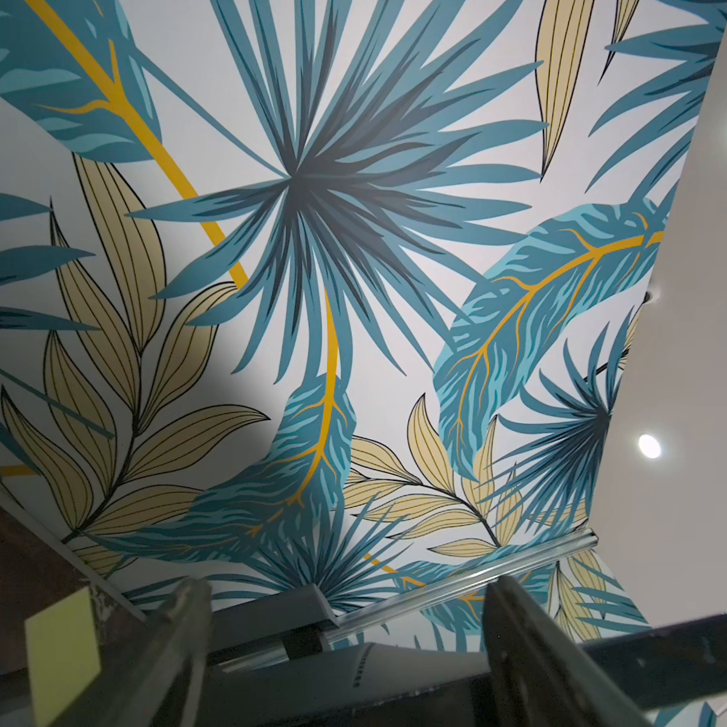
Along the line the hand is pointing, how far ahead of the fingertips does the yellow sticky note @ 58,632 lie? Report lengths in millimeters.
12mm
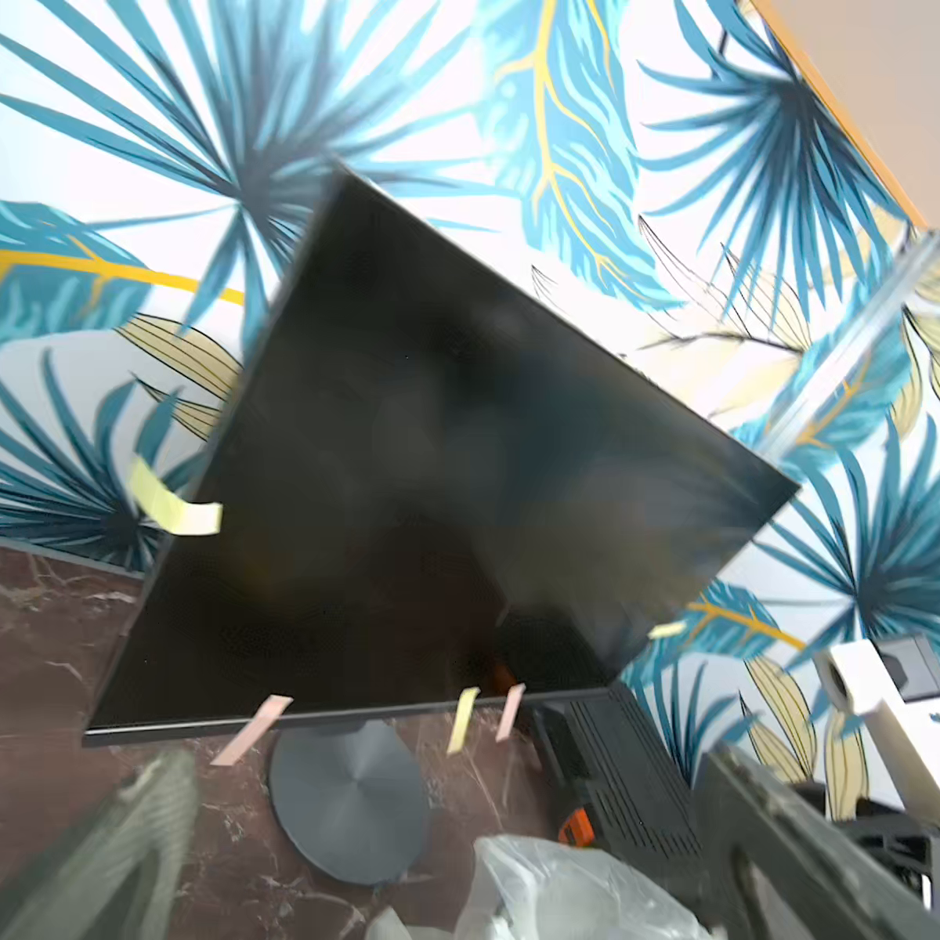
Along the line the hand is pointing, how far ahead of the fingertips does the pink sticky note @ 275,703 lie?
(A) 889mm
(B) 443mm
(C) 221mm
C
